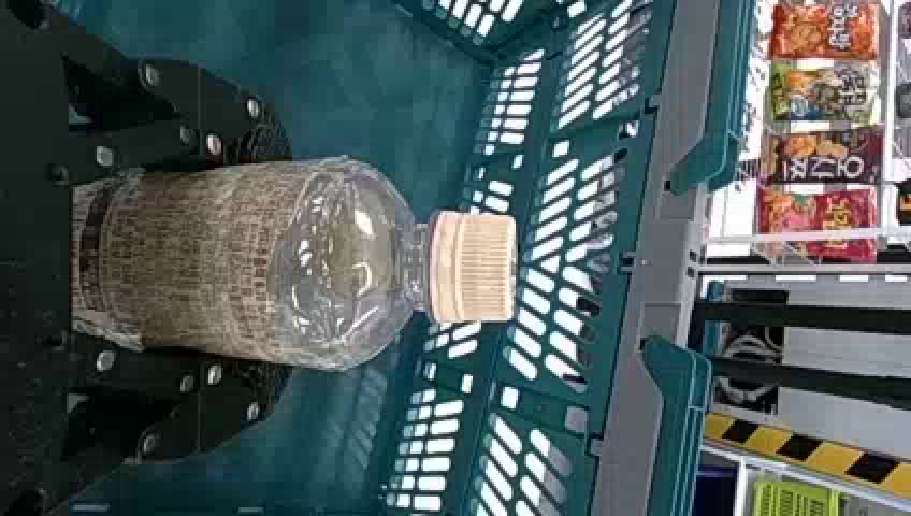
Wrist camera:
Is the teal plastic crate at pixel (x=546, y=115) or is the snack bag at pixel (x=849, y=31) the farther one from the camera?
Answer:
snack bag
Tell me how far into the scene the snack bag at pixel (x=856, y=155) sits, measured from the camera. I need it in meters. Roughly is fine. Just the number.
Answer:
1.06
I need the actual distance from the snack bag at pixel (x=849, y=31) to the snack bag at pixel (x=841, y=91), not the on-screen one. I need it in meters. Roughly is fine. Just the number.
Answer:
0.16
